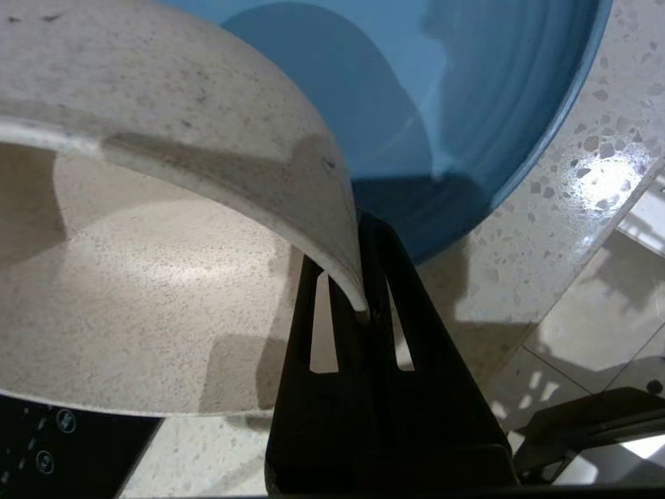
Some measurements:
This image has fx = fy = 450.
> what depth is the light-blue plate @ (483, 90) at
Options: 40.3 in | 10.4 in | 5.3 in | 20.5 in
5.3 in
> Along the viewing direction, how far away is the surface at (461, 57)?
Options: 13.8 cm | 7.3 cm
13.8 cm
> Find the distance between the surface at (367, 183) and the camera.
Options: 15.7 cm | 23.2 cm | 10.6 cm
15.7 cm
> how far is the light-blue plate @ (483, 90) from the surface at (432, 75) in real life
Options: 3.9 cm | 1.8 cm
1.8 cm
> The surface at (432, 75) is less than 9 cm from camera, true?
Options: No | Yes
No
